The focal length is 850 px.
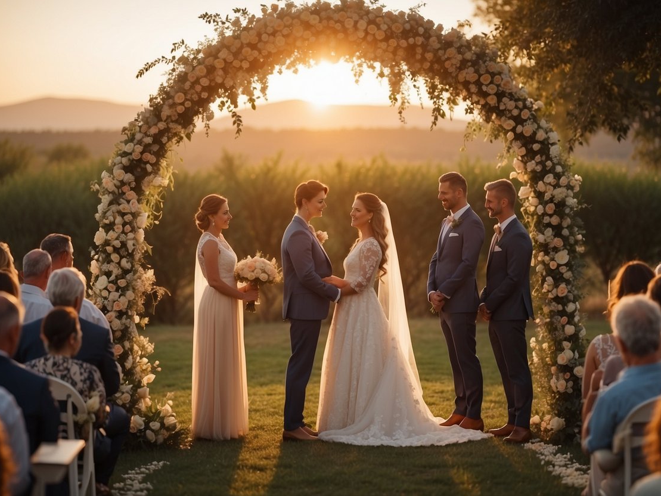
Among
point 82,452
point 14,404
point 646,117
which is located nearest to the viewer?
point 14,404

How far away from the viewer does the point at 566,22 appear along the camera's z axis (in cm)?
1374

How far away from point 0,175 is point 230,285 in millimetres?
22980

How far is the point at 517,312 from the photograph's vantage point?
26.5 ft

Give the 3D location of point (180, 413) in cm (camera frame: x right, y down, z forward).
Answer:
(-180, 198, 1020)

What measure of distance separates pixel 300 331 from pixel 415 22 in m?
3.22

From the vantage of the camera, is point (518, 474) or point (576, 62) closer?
point (518, 474)

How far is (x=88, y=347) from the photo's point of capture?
5.85 metres

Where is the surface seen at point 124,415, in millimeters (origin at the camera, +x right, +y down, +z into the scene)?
(-1592, 1299, 6585)

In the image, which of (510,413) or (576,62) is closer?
(510,413)

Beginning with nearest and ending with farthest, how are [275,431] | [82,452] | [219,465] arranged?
1. [82,452]
2. [219,465]
3. [275,431]

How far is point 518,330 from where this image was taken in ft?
26.6

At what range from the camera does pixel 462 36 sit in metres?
8.33

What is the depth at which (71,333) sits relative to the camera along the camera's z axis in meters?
5.28

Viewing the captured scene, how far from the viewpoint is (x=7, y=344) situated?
4507mm

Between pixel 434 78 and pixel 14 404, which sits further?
pixel 434 78

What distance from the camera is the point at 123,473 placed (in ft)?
23.4

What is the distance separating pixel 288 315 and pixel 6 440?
4525mm

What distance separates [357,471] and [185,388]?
5.71m

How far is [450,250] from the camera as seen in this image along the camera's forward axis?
8563 mm

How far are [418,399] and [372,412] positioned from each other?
474 millimetres

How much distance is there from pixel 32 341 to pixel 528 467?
13.5 ft

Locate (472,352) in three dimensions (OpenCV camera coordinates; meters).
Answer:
(1.42, 1.05, 8.50)
